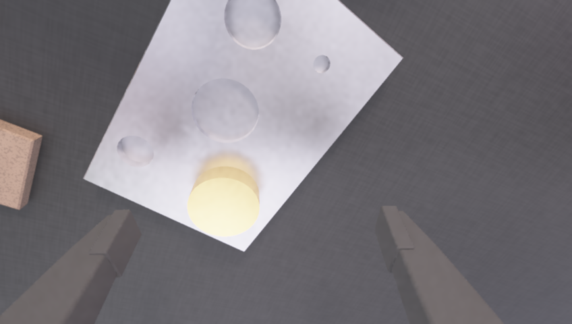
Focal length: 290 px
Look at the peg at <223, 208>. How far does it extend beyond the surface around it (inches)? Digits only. 0.5
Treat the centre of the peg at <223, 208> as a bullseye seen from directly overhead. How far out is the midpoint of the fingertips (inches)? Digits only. 0.9
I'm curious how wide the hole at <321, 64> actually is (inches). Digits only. 0.3
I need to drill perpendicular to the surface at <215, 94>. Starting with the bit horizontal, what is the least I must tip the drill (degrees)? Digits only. 90
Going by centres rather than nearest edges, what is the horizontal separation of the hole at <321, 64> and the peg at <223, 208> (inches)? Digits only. 3.2
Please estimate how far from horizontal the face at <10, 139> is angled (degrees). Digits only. 0
